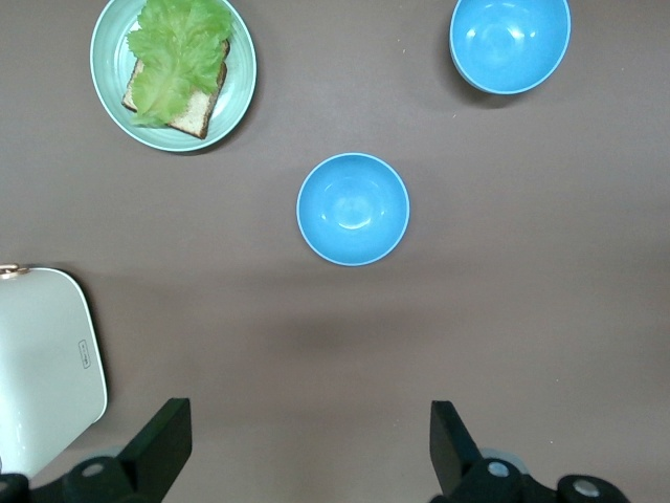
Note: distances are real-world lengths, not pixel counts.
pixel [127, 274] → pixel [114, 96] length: 23.0 centimeters.
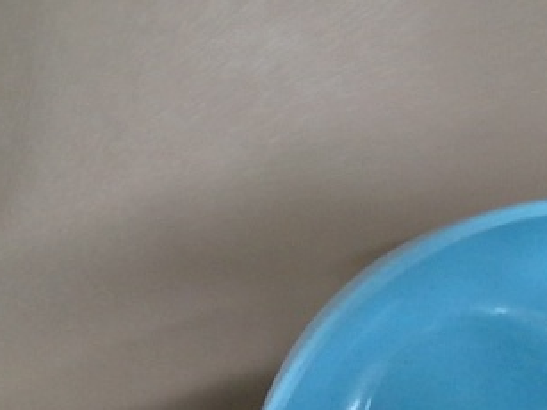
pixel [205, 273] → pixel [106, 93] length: 6.4 centimeters.
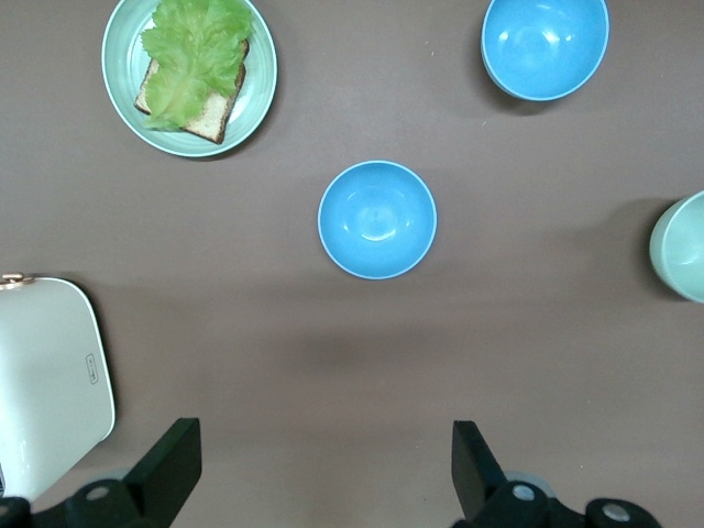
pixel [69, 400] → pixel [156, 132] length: 32.8 centimeters.
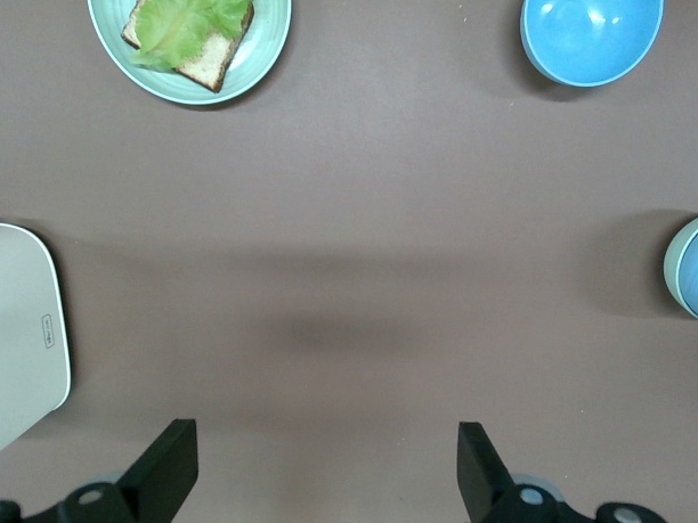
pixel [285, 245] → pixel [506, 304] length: 27.4 centimeters.
